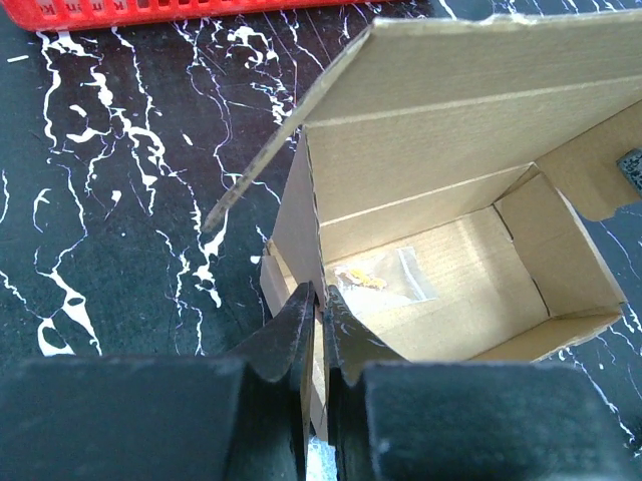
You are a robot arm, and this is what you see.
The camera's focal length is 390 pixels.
On the image's horizontal axis, does the box near [453, 140] fall left or right of the red basket near [34, 15]? Answer: Right
To reach the box near [453, 140] in this image, which way should the red basket near [34, 15] go vertically? Answer: Down
Quick one: is the box near [453, 140] closer to the lens than the red basket near [34, 15], or farther? Answer: Closer
